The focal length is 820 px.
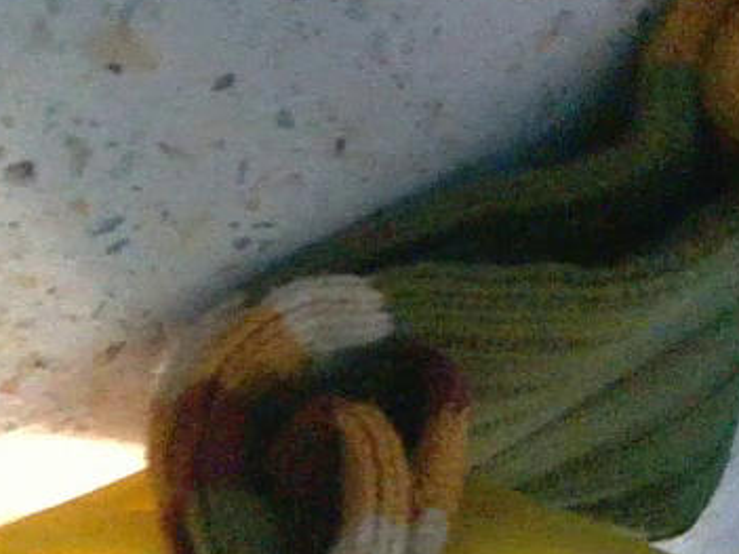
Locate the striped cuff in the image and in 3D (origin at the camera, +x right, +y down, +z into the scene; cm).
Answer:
(306, 481), at (-0.6, 1.8, 7.3)

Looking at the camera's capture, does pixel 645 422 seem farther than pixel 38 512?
Yes

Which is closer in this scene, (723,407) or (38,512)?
(38,512)

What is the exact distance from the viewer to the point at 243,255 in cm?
7.4

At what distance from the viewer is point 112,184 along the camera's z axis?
0.200 feet

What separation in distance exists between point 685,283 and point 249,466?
4.6 centimetres

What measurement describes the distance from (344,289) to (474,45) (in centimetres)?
2.4

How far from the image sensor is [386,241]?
3.14 inches

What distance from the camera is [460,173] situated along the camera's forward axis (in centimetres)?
8.3

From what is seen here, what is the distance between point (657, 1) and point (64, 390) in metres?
0.068

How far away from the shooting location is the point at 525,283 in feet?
0.263

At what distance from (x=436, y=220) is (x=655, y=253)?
2.3 cm

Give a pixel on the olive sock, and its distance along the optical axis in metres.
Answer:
(569,354), 0.085 metres

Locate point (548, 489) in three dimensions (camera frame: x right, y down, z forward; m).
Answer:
(0.022, 0.026, 0.107)

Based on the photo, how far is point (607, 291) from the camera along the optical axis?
3.23 inches

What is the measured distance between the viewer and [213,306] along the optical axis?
7.7 centimetres

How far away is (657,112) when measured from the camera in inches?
3.33

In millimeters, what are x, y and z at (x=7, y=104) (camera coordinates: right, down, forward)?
(-24, -11, 52)

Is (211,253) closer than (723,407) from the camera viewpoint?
Yes
